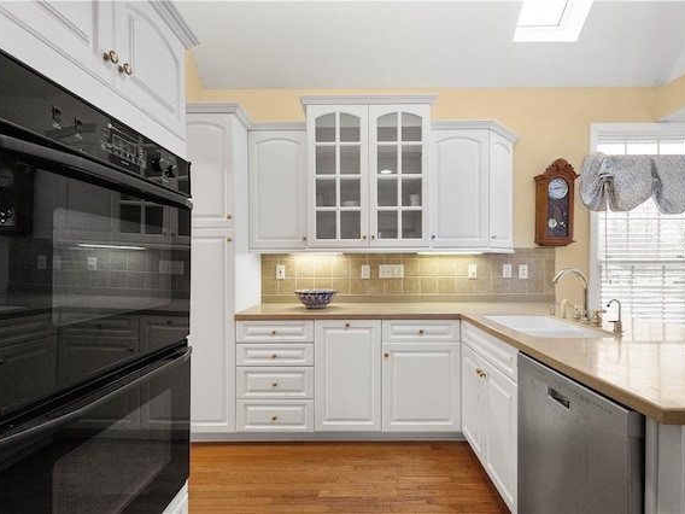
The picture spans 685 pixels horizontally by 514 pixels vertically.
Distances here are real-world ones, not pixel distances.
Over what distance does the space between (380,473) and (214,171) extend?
6.85 ft

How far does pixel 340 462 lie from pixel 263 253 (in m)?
1.56

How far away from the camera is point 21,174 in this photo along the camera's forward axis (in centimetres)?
71

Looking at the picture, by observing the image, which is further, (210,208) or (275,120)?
(275,120)

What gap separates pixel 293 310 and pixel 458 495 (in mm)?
1462

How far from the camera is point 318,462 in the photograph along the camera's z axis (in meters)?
2.36

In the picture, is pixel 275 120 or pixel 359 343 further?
pixel 275 120

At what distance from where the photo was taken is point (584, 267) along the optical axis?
3092mm

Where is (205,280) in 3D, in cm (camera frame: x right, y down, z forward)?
(-87, 15, 256)

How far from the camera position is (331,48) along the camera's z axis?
292cm

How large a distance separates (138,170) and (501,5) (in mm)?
2703

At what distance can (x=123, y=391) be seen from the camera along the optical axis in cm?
97

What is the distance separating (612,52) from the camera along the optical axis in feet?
9.43

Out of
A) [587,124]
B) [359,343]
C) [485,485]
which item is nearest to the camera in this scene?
[485,485]

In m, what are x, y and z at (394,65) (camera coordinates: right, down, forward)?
(0.40, -1.45, 3.00)

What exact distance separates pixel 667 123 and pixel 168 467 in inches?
155

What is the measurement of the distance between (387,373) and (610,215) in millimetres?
2170

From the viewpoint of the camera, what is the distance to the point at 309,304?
2.78 meters

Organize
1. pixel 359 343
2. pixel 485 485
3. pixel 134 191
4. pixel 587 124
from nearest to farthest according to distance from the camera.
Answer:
pixel 134 191
pixel 485 485
pixel 359 343
pixel 587 124

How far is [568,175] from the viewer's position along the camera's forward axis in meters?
2.99

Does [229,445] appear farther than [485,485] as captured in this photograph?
Yes

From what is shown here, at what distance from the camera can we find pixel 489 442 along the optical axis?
201cm

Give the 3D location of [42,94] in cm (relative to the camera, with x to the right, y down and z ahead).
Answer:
(-56, -30, 75)
